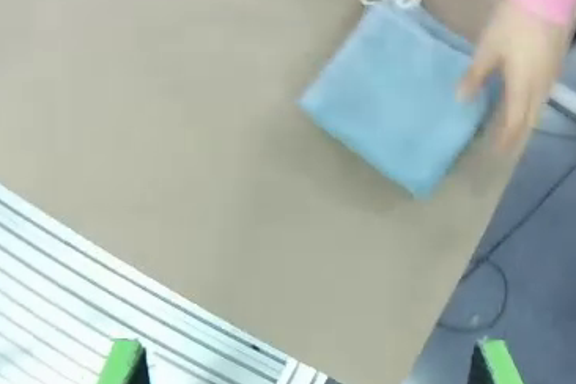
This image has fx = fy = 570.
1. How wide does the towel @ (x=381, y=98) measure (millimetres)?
179
